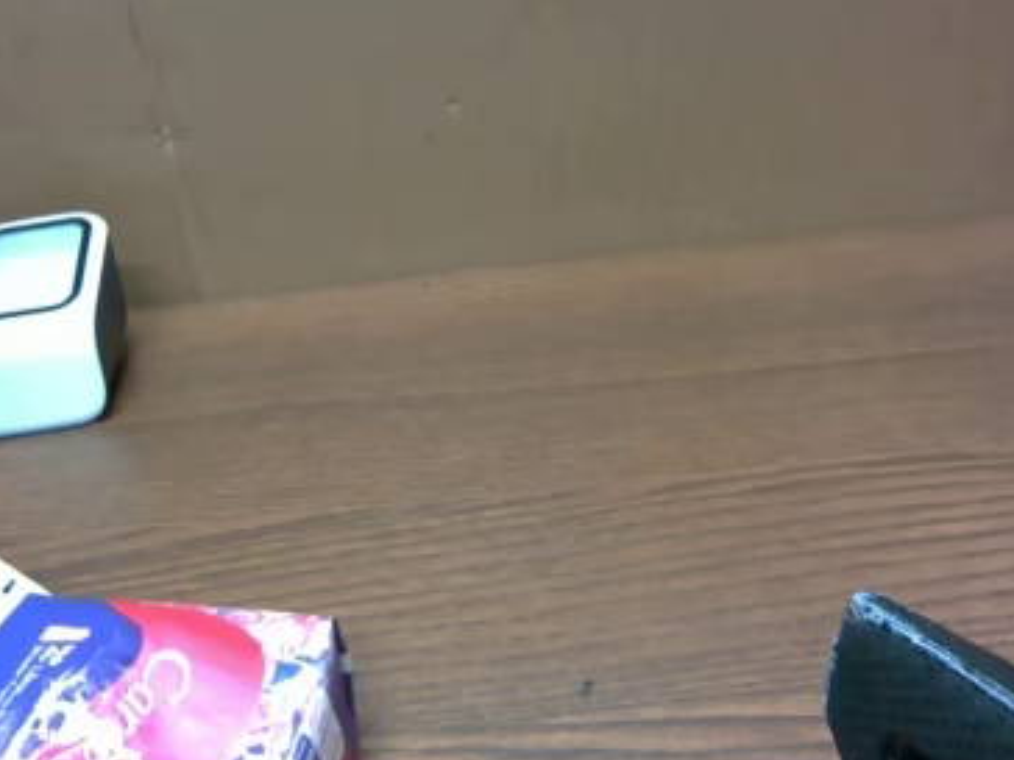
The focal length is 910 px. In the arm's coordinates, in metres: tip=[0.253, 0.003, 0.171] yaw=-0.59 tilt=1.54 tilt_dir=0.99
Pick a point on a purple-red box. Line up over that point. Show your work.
Purple-red box: at (160, 705)
Where the gripper would land: below the picture
Error right in the picture ≈ -0.083 m
Error up in the picture ≈ 0.106 m
Picture right, in the arm's axes = (cos(yaw), sin(yaw)) = (cos(-0.59), sin(-0.59)) = (0.831, -0.556)
Picture up, in the arm's axes = (-sin(yaw), cos(yaw)) = (0.556, 0.831)
Move = error right · picture right + error up · picture up = -0.083 · (0.831, -0.556) + 0.106 · (0.556, 0.831) = (-0.010, 0.134) m
Target = tip + move = (0.253, 0.003) + (-0.010, 0.134) = (0.243, 0.137) m
Distance to move = √((-0.010)² + 0.134²) = 0.134 m
Lined up before moving (within 0.02 m)? 0.134 ≥ 0.02, so no
